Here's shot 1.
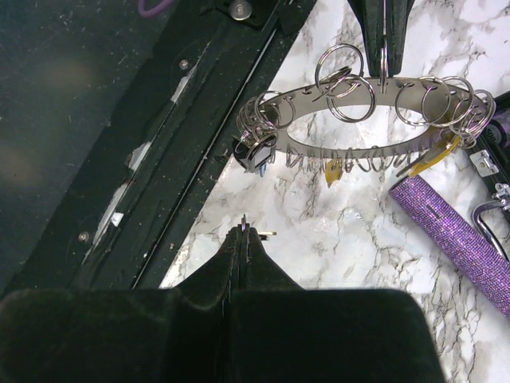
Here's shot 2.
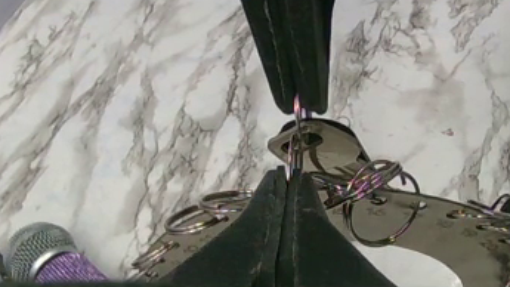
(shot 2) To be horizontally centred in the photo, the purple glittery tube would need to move right.
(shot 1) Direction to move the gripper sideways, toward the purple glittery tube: right.
